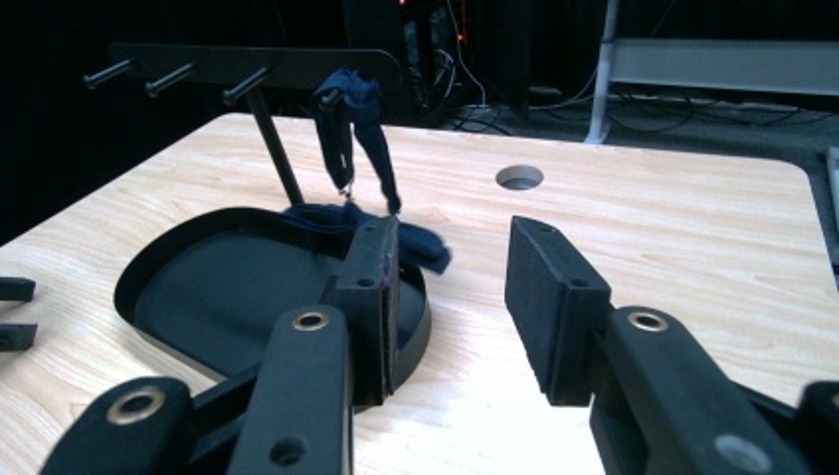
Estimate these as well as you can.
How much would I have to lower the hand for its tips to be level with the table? Approximately 7.1 inches
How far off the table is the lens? Approximately 10.2 inches
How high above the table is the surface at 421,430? Approximately 0.0 inches
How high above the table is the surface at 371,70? Approximately 7.0 inches
